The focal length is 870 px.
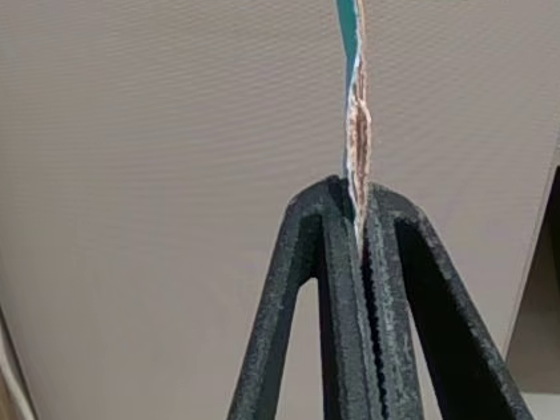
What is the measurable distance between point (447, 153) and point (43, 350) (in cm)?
38.2

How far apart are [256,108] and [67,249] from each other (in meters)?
0.20

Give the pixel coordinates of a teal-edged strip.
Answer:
(343, 25)

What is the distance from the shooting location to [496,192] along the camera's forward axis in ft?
1.90

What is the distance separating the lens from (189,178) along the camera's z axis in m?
0.59

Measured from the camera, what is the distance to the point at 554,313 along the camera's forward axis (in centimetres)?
96.9

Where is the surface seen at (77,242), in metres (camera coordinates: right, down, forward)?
(-0.150, 0.024, 0.643)

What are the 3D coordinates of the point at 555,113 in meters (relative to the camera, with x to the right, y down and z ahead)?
(0.169, -0.059, 0.538)

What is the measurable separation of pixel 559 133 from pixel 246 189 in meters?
0.21

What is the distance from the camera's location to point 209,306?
2.212 feet

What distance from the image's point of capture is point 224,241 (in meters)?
0.63

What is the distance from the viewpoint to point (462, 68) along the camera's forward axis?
523 mm

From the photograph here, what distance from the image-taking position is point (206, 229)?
0.62 metres

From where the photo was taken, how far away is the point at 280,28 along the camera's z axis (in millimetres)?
515

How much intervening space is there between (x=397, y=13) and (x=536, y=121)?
0.12 meters
